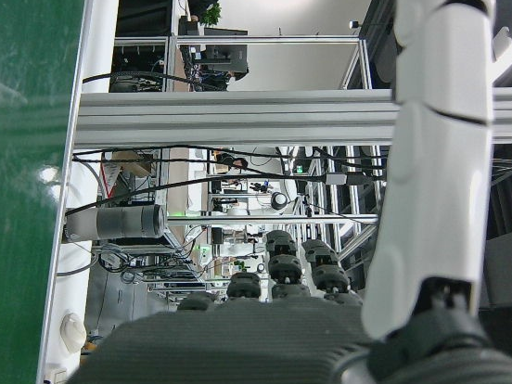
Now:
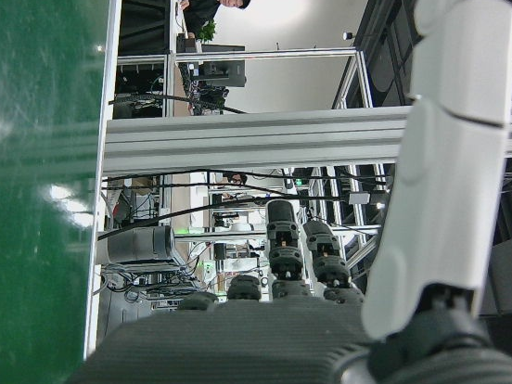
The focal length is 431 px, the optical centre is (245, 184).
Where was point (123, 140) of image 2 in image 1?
[108, 113]
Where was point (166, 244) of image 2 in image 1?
[155, 221]
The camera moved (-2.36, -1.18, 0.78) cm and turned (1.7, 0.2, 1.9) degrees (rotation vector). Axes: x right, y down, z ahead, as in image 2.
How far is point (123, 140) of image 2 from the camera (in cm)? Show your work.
Match in image 1: (108, 113)
Lens distortion: small
Corrected for the turn = (108, 113) rotated by (-1.7, -0.2, -1.9) degrees = (105, 131)
Parallax in x = 105 − 123 = -18 px
Pixels from centre = 105 − 245 = -140 px
Depth = (focal length × move right − pixels from centre × move ahead) ÷ parallax = (431 × (-2.36) − (-140) × 0.78) ÷ (-18) = (-1017.16 − (-109.2)) ÷ (-18) = -907.96 ÷ (-18) = 50.4 cm
